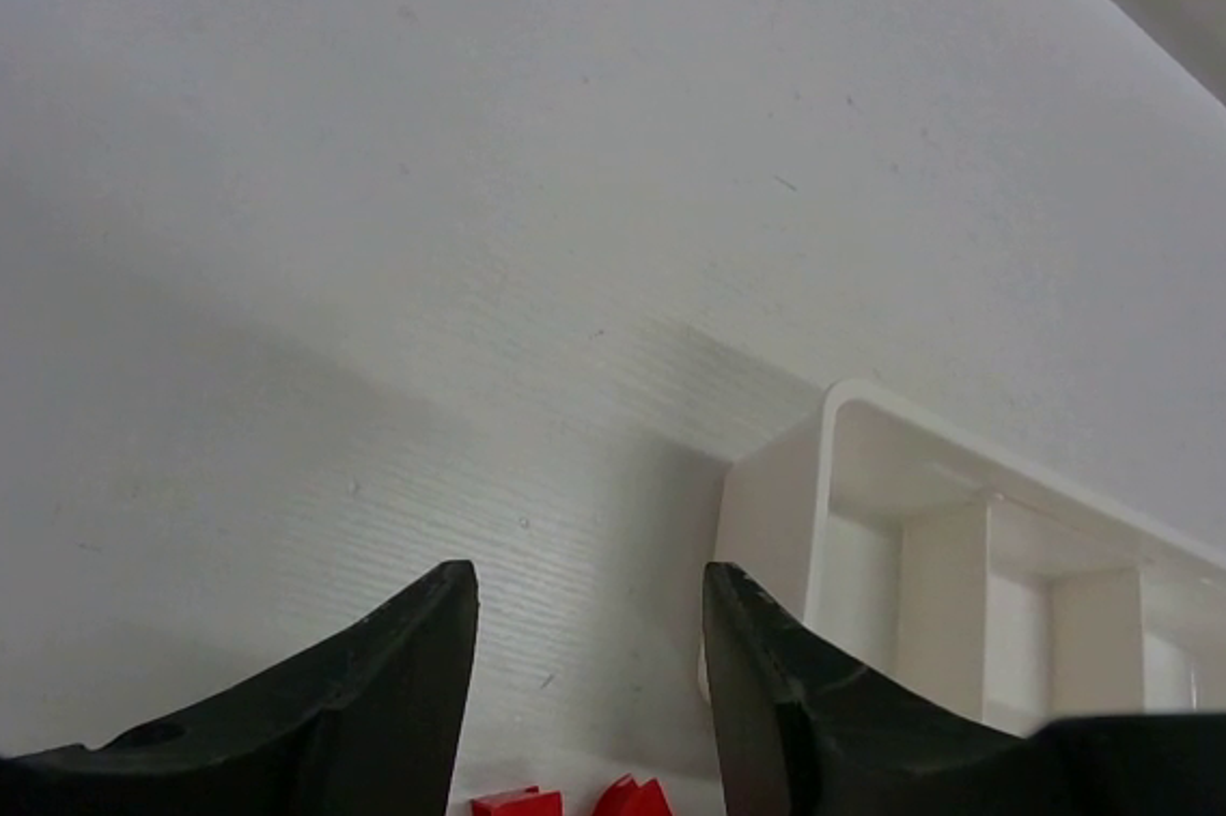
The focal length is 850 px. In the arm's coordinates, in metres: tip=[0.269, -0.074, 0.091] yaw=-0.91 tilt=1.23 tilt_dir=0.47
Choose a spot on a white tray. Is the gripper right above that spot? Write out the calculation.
White tray: at (985, 582)
Where the gripper would land: (453, 635)
Error right in the picture ≈ 0.162 m
Error up in the picture ≈ 0.021 m
Picture right, in the arm's axes = (cos(yaw), sin(yaw)) = (cos(-0.91), sin(-0.91)) = (0.614, -0.790)
Picture up, in the arm's axes = (-sin(yaw), cos(yaw)) = (0.790, 0.614)
Move = error right * picture right + error up * picture up = 0.162 * (0.614, -0.790) + 0.021 * (0.790, 0.614) = (0.116, -0.115) m
New position = tip + move = (0.269, -0.074) + (0.116, -0.115) = (0.385, -0.189) m
Distance to move = sqrt(0.116^2 + (-0.115)^2) = 0.163 m
Lined up (within 0.02 m)? 0.163 >= 0.02, so no
